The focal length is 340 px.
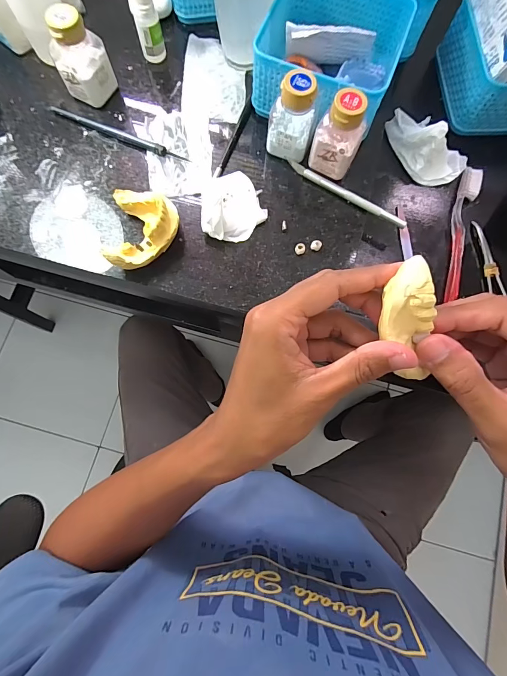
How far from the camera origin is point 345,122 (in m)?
0.291

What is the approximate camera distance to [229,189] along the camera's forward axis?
331 millimetres

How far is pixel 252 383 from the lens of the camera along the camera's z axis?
189mm

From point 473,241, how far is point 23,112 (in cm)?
49.8

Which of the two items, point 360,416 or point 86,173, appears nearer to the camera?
point 86,173

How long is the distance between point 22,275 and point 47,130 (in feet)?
0.605

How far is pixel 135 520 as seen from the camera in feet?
0.852

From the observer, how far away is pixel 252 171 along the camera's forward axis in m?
0.351

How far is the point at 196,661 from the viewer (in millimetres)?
182

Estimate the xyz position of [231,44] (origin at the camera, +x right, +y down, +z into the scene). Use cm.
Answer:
(-2.3, -30.6, 35.1)

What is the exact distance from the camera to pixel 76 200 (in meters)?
0.334

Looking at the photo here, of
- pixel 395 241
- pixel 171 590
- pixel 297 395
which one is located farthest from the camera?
pixel 395 241

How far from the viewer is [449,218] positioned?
0.366 m

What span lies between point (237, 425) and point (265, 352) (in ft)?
0.155

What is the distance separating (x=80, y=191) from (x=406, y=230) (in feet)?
1.110

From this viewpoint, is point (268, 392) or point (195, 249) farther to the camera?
point (195, 249)

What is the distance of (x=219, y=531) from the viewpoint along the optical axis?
0.340m

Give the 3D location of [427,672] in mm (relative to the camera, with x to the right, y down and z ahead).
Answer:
(112, 215, 216)

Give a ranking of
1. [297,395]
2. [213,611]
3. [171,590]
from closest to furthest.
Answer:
[297,395]
[213,611]
[171,590]

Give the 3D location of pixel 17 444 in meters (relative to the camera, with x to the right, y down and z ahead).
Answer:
(-0.881, 0.399, 1.258)

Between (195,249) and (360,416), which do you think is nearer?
(195,249)

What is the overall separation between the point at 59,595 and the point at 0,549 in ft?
0.797

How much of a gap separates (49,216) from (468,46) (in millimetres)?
466
